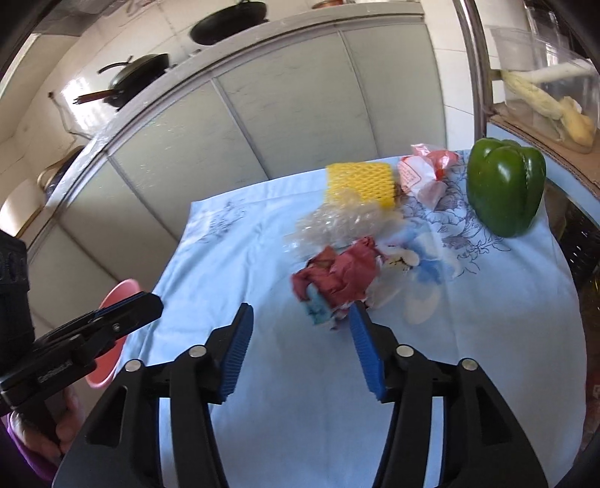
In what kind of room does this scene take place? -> A kitchen
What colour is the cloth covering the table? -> The cloth is light blue.
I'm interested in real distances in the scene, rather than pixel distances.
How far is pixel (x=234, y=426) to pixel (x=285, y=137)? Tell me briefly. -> They're about 69.6 cm apart.
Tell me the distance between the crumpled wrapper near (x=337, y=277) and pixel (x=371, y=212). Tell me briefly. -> That's roughly 7.6 cm.
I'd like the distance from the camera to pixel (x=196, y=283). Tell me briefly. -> 27.5 cm from the camera.
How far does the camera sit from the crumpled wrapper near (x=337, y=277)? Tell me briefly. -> Roughly 15.3 cm from the viewpoint.
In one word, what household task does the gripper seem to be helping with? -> Tidying
